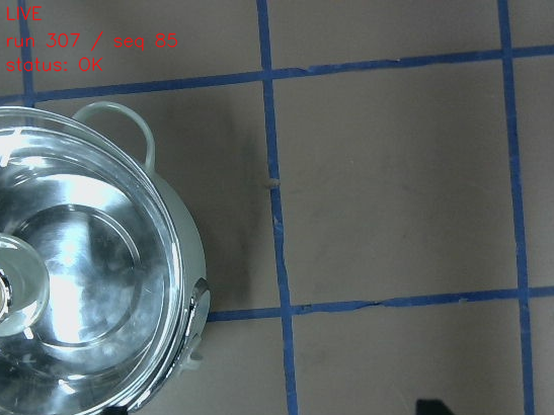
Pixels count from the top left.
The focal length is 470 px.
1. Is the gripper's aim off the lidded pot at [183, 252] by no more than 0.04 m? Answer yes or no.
No
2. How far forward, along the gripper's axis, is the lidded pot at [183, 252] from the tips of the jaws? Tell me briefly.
Something like 0.195 m.
